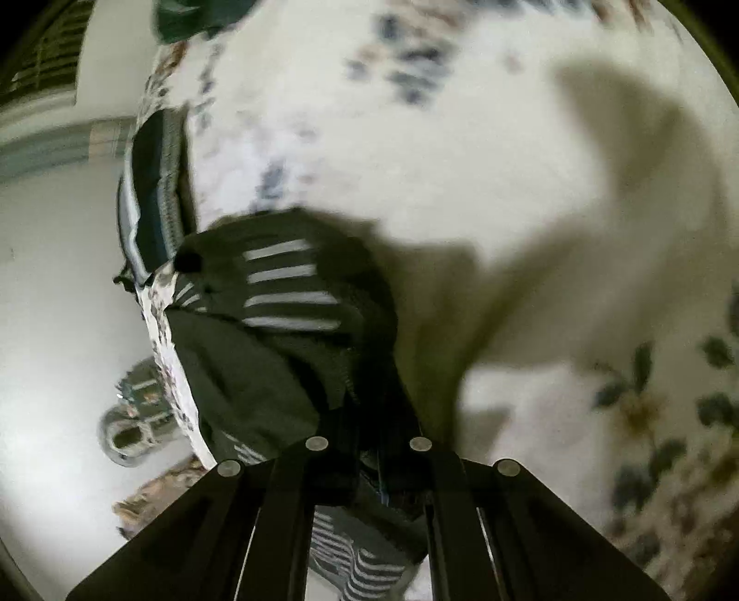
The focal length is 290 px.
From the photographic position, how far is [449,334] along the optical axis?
143mm

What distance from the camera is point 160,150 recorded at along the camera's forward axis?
1.002 feet

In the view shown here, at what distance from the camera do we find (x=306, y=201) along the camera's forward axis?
0.184m

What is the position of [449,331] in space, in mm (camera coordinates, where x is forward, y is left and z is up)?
(143, -43, -10)

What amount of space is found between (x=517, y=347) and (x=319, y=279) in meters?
0.116

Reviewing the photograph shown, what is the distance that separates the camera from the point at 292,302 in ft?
0.602

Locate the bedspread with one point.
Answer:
(462, 162)

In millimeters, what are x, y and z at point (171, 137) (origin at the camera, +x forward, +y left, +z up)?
(304, 313, 281)

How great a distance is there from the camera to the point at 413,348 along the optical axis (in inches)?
6.26

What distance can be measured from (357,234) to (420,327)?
0.066 metres

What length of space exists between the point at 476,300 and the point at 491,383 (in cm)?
4.4

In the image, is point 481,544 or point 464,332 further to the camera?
point 464,332

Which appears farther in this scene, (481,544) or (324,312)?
(324,312)

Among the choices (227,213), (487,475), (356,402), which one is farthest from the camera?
(227,213)

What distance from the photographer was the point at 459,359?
143 mm

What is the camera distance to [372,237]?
159mm

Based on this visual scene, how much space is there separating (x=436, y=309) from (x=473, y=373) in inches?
1.56

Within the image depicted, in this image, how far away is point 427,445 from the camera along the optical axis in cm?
7.8
